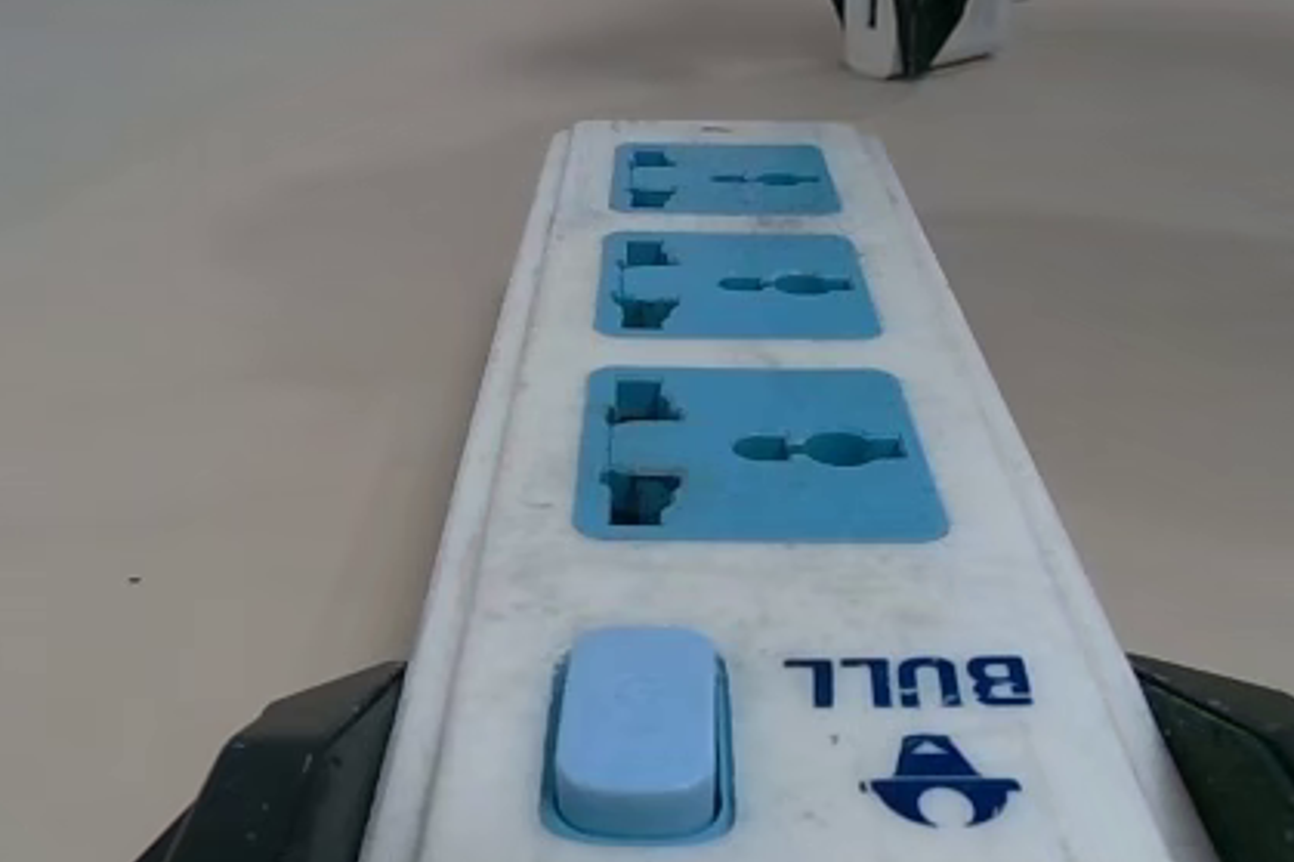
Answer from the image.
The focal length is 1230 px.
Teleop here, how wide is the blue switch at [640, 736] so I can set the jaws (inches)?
Somewhere near 0.5 in.
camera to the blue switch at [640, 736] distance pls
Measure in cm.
Its depth is about 8.0 cm.
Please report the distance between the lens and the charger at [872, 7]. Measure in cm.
Estimated at 33.7 cm.
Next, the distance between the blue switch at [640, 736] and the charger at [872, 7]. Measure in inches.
Roughly 12.5 in.
